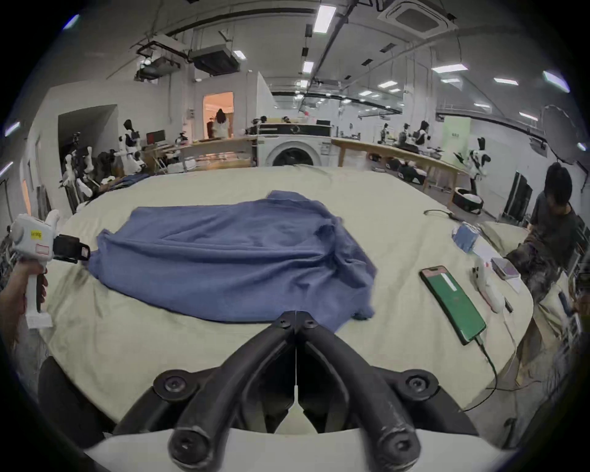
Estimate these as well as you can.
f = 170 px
> Distance of pixel x=419, y=137 from the lens in meters?
2.887
> Given pixel x=300, y=247 and pixel x=328, y=323, return the one closer to the camera.
pixel x=328, y=323
> Work out how far pixel x=213, y=324 is from pixel x=240, y=90. In meters, please.
6.814
